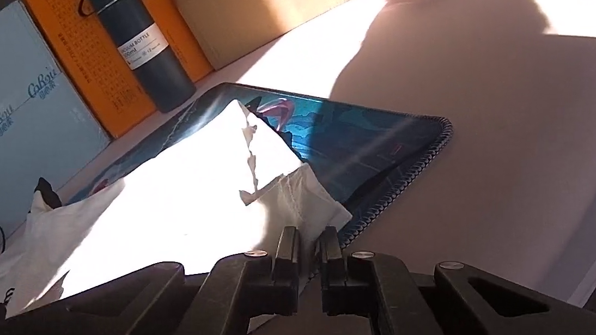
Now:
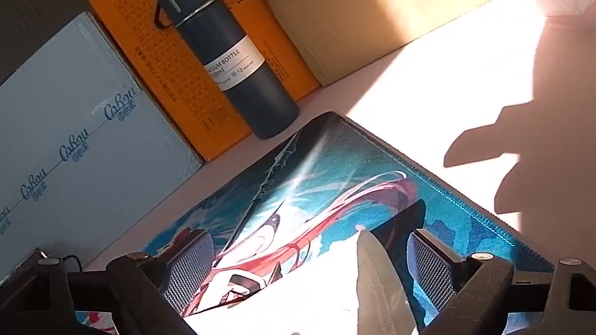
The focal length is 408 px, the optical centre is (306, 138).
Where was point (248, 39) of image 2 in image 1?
[156, 26]
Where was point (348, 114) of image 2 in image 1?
[239, 81]
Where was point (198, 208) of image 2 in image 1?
[112, 166]
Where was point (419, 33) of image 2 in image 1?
[296, 24]
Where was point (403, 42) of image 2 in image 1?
[282, 31]
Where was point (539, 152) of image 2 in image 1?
[381, 68]
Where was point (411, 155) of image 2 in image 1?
[289, 90]
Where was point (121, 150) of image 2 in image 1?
[40, 126]
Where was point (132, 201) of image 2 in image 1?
[48, 175]
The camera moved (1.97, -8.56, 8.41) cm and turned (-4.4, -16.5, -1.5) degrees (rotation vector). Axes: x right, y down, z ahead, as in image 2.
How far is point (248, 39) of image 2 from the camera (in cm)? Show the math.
Match in image 1: (156, 26)
Lens distortion: too large to triangulate
Estimated depth ≈ 46.4 cm
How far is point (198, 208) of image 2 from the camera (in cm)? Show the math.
Match in image 1: (112, 166)
Lens distortion: too large to triangulate
Estimated depth ≈ 43.8 cm
